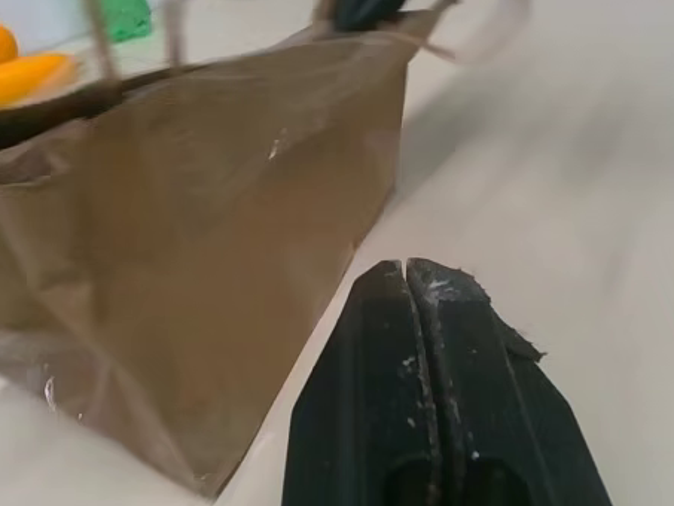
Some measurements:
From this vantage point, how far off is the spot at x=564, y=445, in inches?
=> 2.4 inches
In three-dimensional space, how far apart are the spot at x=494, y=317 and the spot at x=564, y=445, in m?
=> 0.018 meters
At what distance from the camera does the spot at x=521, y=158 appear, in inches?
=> 13.9 inches
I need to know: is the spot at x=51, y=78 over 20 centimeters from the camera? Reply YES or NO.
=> YES
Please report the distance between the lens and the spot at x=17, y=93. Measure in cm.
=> 54.7 centimeters
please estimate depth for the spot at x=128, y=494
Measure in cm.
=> 20.9 centimeters
